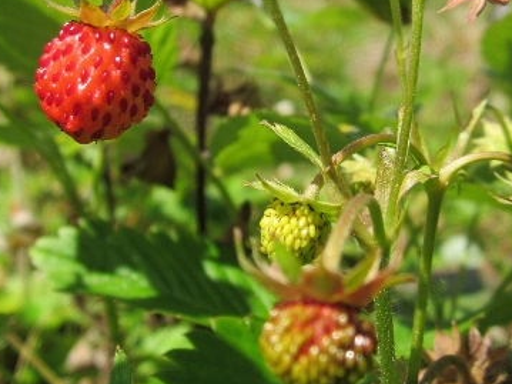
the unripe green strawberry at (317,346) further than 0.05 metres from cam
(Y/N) Y
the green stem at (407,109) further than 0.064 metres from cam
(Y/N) Y
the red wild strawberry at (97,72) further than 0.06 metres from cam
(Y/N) Y
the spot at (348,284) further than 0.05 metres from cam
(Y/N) Y
